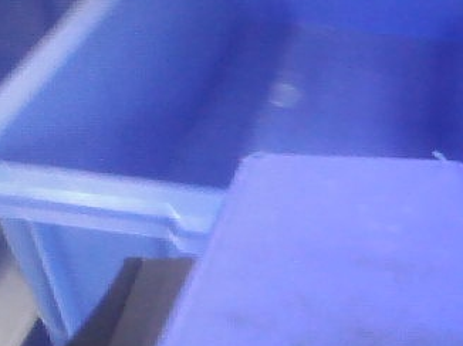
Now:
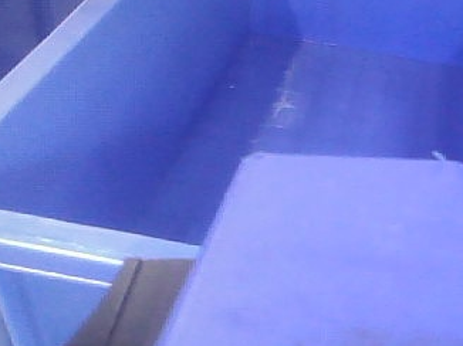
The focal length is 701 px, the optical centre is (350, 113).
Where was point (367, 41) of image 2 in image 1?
[357, 24]
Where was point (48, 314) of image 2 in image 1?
[84, 265]
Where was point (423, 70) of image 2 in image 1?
[412, 47]
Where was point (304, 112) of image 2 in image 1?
[302, 92]
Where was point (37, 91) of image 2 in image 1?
[59, 73]
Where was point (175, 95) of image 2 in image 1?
[180, 79]
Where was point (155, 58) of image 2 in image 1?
[161, 45]
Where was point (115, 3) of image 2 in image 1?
out of view
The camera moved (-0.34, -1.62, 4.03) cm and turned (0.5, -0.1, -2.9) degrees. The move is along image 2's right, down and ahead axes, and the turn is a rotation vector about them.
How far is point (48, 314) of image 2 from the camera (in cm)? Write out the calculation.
Same point in image 1: (84, 265)
Lens distortion: small
Without the rotation = (84, 265) rotated by (-0.5, 0.1, 2.9) degrees = (77, 258)
Disparity in y = 258 - 314 = -56 px
Pixels from centre = 258 - 113 = 145 px
Depth = (focal length * move down - pixels from centre * move ahead) / disparity = (701 * (-1.62) - 145 * 4.03) / (-56) = (-1135.62 - 584.35) / (-56) = -1719.97 / (-56) = 30.7 cm
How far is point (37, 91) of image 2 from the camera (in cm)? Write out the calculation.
Same point in image 1: (59, 73)
Lens distortion: small
Without the rotation = (59, 73) rotated by (-0.5, 0.1, 2.9) degrees = (63, 65)
Disparity in x = 63 - 37 = 26 px
Pixels from centre = 63 - 350 = -287 px
Depth = (focal length * move right - pixels from centre * move ahead) / disparity = (701 * (-0.34) - (-287) * 4.03) / 26 = (-238.34 - (-1156.61)) / 26 = 918.27 / 26 = 35.3 cm
